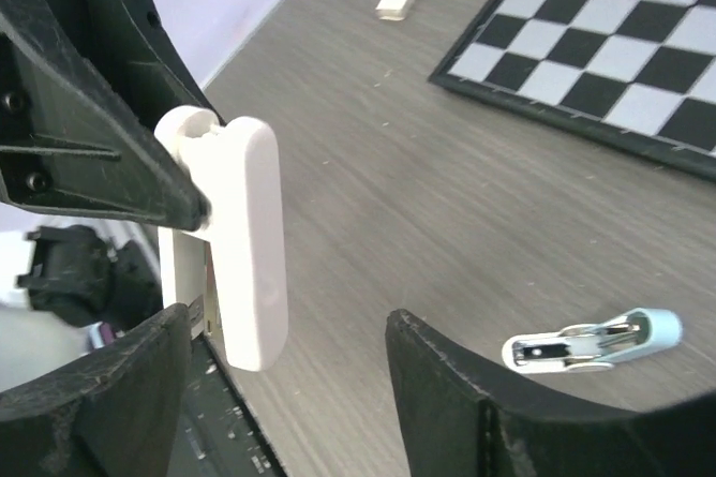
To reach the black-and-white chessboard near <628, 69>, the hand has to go right.
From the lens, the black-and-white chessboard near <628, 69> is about 35 cm away.
